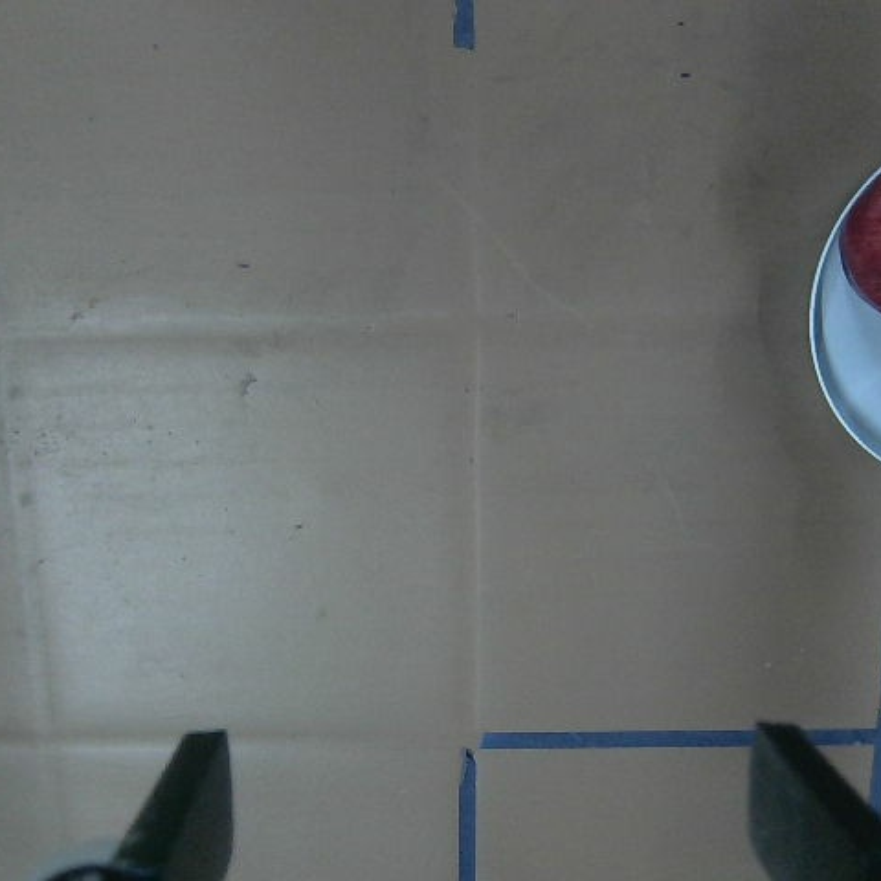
How far above or below the gripper's pointing line does the plate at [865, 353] sit in the in-hand camera? Use mm. Nudge it 75 mm up.
quick check: the plate left or right of the tool tip My answer: right.
how far ahead of the gripper tips is the plate along its axis
Use mm. About 287 mm.
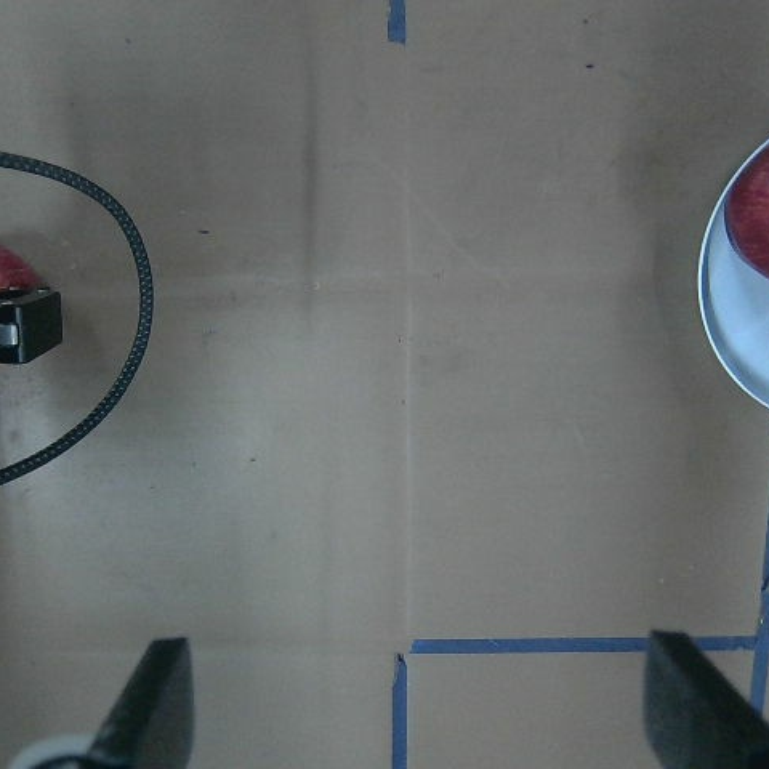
How far above or below the gripper's pointing line does the plate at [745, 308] sit in the in-hand camera? Use mm. Nudge it 75 mm up.
quick check: the plate left or right of the tool tip My answer: right.
how far ahead of the gripper tips is the plate along its axis
Use mm. About 287 mm.
